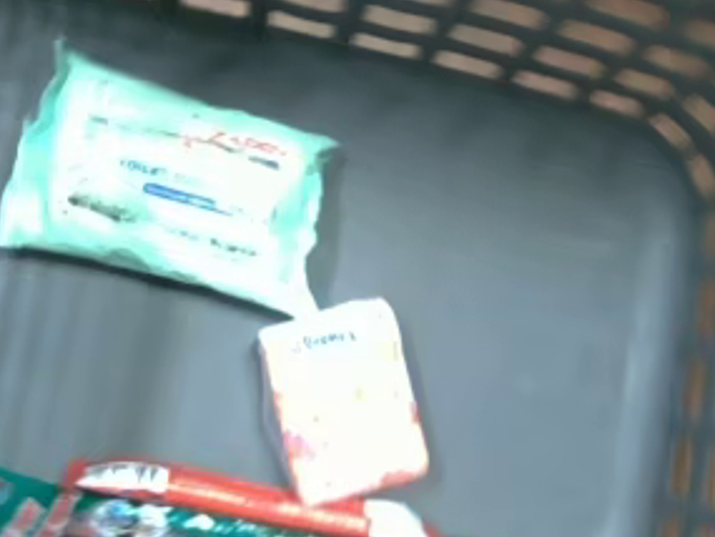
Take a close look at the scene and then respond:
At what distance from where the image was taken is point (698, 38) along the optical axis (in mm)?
295

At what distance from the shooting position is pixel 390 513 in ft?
1.101

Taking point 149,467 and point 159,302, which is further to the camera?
point 159,302

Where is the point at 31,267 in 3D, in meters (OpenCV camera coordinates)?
(-0.135, 0.000, 0.334)

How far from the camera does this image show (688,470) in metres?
0.343

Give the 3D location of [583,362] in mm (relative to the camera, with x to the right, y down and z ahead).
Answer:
(102, 43, 369)

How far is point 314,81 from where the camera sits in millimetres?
355

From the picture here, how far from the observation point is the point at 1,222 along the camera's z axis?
32.3 centimetres

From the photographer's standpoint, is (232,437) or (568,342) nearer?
(232,437)

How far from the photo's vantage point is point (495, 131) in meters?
0.367

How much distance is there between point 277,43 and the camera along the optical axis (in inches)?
13.75

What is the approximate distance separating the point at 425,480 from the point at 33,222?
0.638 ft

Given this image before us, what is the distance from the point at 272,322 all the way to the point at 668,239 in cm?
18.4

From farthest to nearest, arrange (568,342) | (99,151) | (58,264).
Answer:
(568,342)
(58,264)
(99,151)

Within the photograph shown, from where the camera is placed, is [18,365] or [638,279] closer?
[18,365]

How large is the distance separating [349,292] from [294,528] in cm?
10.2

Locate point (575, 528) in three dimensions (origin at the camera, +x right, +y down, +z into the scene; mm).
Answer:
(97, 116, 360)

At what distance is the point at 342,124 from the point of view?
358 mm

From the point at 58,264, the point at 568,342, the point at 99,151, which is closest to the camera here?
the point at 99,151

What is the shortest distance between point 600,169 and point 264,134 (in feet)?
0.511

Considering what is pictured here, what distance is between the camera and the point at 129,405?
33.6 centimetres

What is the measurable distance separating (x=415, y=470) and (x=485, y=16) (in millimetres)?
180

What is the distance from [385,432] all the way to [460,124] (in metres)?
0.140
